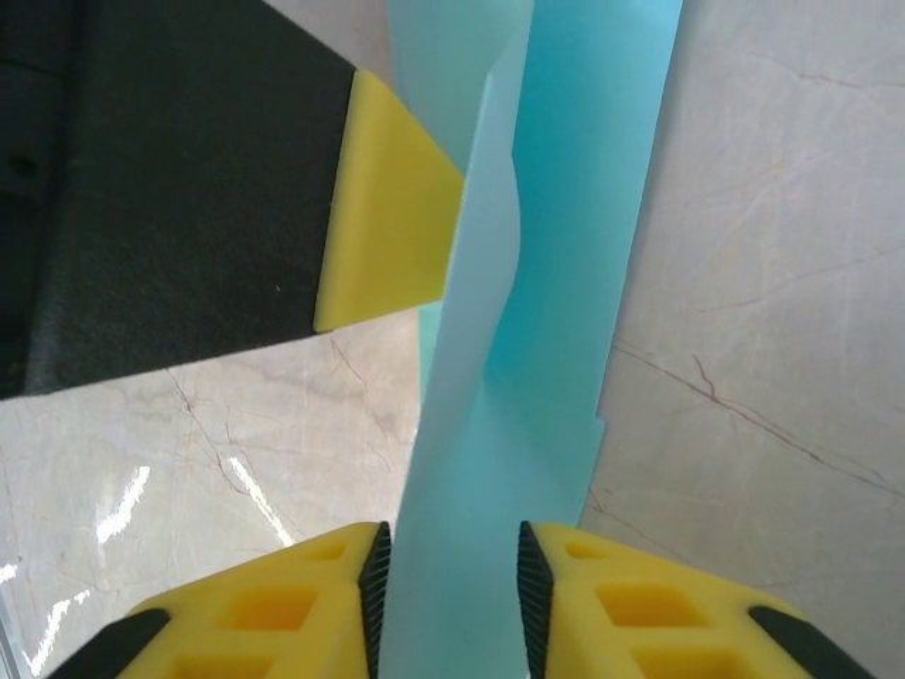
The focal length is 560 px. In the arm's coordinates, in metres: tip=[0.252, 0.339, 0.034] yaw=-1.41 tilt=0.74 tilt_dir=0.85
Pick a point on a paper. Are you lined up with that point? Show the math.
Paper: at (559, 241)
Spot straight below the gripper: (483, 536)
Gap right in the image ≈ 0.014 m
Gap up in the image ≈ 0.054 m
Image right, in the arm's axes = (cos(yaw), sin(yaw)) = (cos(-1.41), sin(-1.41)) = (0.160, -0.987)
Image up, in the arm's axes = (-sin(yaw), cos(yaw)) = (0.987, 0.160)
Move = gap right × image right + gap up × image up = 0.014 × (0.160, -0.987) + 0.054 × (0.987, 0.160) = (0.056, -0.005) m
Target = tip + move = (0.252, 0.339) + (0.056, -0.005) = (0.308, 0.334) m
Distance to move = √(0.056² + (-0.005)²) = 0.056 m
Lined up (within 0.02 m)? 0.056 ≥ 0.02, so no
